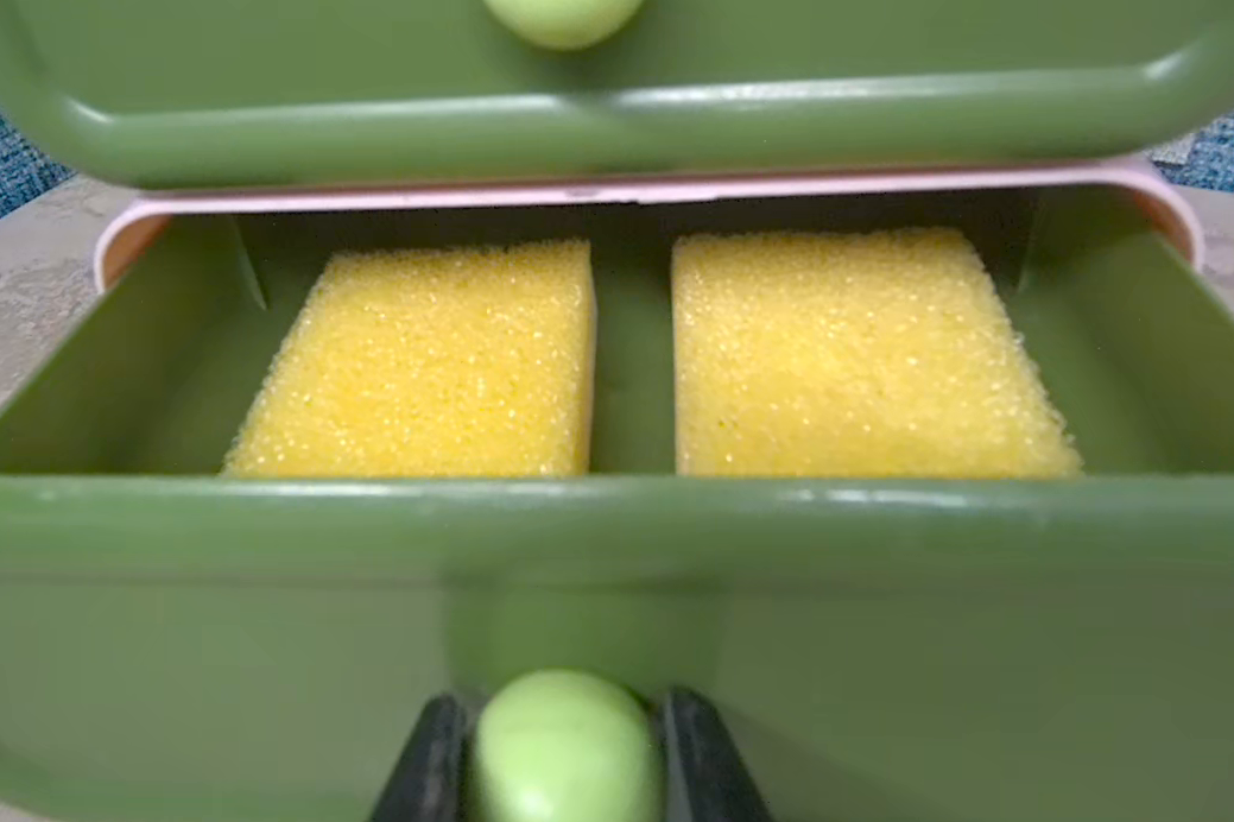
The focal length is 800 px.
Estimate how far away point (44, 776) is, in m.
0.123
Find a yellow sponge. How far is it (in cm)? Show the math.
Pixel: (855, 365)
Edges: (676, 360), (1024, 351)
Apparent size = √((1024 − 676)² + (360 − 351)²) = 348 px
True size ≈ 6.6 cm
Depth = focal length × true size ÷ apparent size = 800 × 6.6 ÷ 348 = 15.2 cm
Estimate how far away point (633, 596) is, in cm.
8.7
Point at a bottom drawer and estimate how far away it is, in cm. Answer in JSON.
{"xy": [1156, 677], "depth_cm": 8.7}
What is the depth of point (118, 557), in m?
0.091
